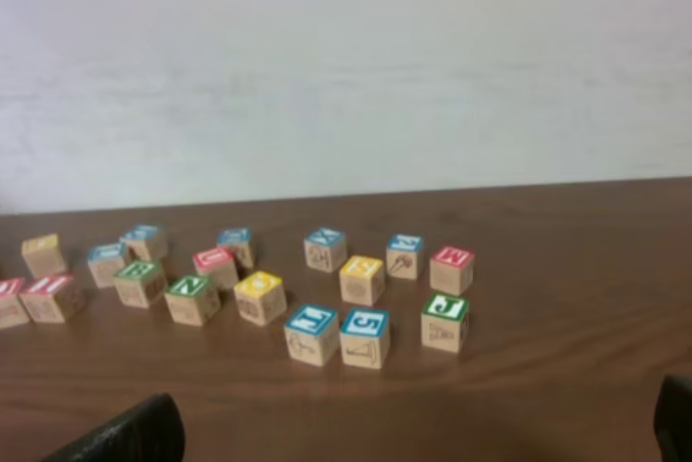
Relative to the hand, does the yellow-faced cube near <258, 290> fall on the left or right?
left
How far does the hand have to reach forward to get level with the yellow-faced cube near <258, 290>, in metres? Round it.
0.26
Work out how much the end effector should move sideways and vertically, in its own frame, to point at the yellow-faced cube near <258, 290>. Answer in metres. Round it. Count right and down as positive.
(-0.12, 0.11)
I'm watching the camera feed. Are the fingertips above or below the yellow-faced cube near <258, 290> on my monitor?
below
